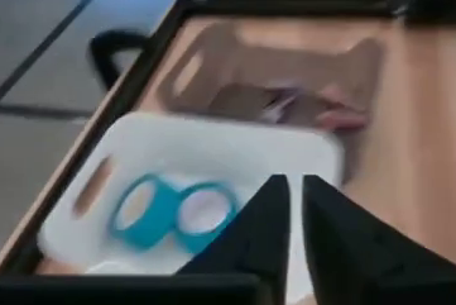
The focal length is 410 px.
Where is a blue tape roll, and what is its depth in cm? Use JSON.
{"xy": [145, 232], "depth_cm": 32.4}
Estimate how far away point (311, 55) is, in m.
0.45
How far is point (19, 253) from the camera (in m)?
0.35
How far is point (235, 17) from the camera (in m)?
0.61
